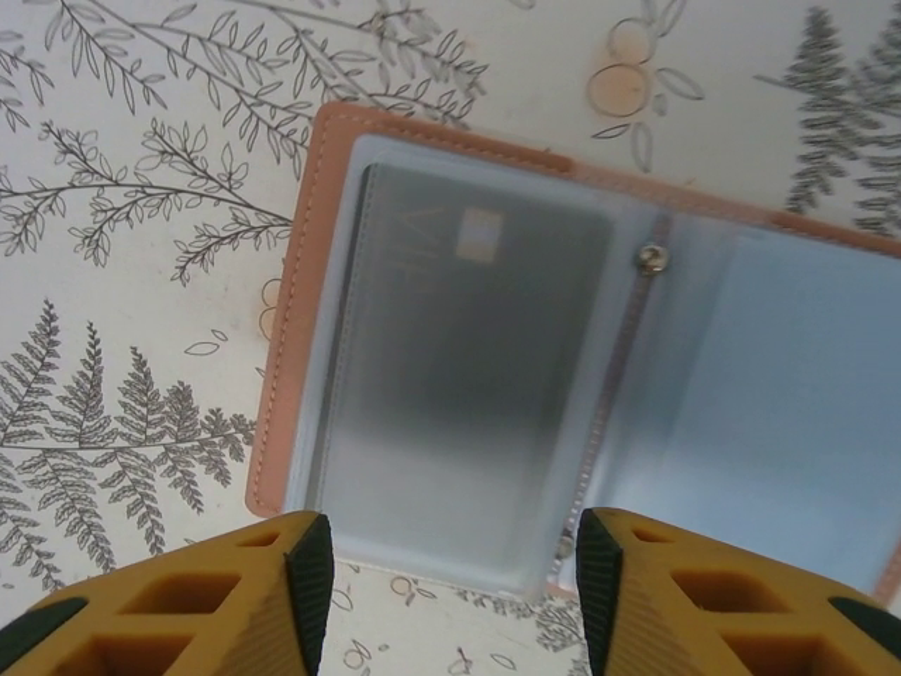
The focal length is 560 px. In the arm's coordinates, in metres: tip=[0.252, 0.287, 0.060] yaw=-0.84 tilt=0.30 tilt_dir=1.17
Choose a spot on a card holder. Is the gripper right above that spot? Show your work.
Card holder: at (591, 366)
Where the gripper would land: (478, 442)
Gap right in the image ~ 0.026 m
Gap up in the image ~ 0.020 m
Image right, in the arm's axes = (cos(yaw), sin(yaw)) = (cos(-0.84), sin(-0.84)) = (0.667, -0.745)
Image up, in the arm's axes = (-sin(yaw), cos(yaw)) = (0.745, 0.667)
Move = gap right * image right + gap up * image up = 0.026 * (0.667, -0.745) + 0.020 * (0.745, 0.667) = (0.032, -0.006) m
New position = tip + move = (0.252, 0.287) + (0.032, -0.006) = (0.284, 0.281) m
Distance to move = sqrt(0.032**2 + (-0.006)**2) = 0.033 m
Lined up (within 0.02 m)? 0.033 >= 0.02, so no
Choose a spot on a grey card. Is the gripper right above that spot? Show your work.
Grey card: at (473, 352)
Where the gripper would land: (478, 442)
Gap right in the image ~ -0.001 m
Gap up in the image ~ 0.024 m
Image right, in the arm's axes = (cos(yaw), sin(yaw)) = (cos(-0.84), sin(-0.84)) = (0.667, -0.745)
Image up, in the arm's axes = (-sin(yaw), cos(yaw)) = (0.745, 0.667)
Move = gap right * image right + gap up * image up = -0.001 * (0.667, -0.745) + 0.024 * (0.745, 0.667) = (0.017, 0.017) m
New position = tip + move = (0.252, 0.287) + (0.017, 0.017) = (0.269, 0.304) m
Distance to move = sqrt(0.017**2 + 0.017**2) = 0.024 m
Lined up (within 0.02 m)? 0.024 >= 0.02, so no
